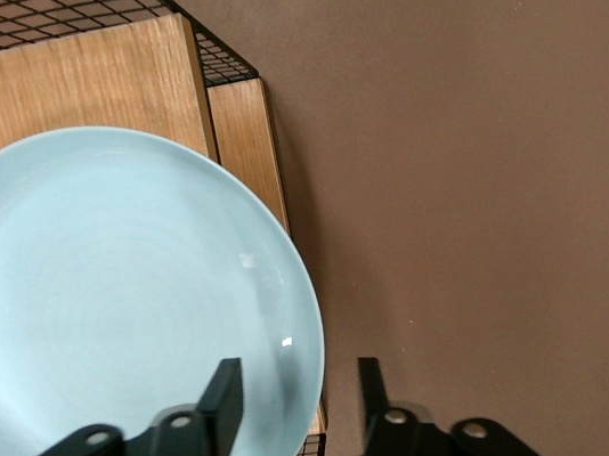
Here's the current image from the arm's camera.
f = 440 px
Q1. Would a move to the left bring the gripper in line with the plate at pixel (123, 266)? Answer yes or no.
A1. yes

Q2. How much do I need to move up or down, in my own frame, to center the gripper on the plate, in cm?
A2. up: 3.4 cm

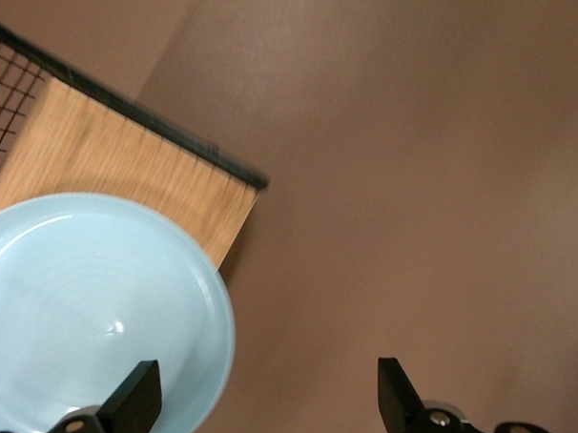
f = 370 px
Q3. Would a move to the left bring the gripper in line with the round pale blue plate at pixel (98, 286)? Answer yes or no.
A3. yes

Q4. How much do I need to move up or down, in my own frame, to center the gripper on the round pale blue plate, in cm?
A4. up: 1.3 cm

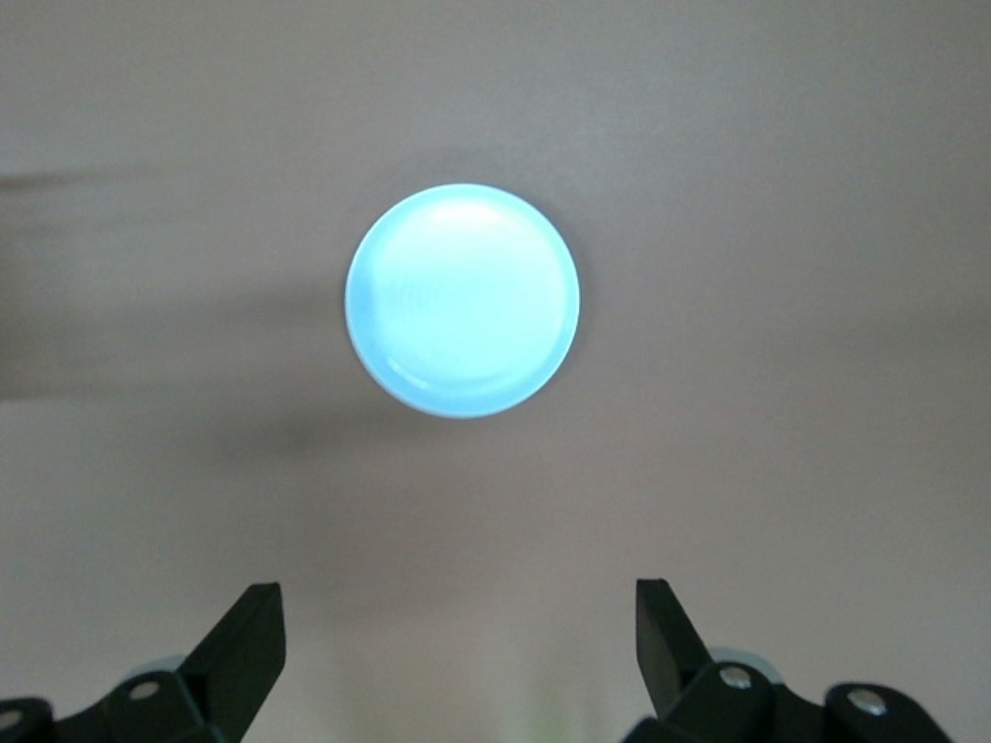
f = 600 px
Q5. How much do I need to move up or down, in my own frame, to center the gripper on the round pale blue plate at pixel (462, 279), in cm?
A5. up: 9.8 cm

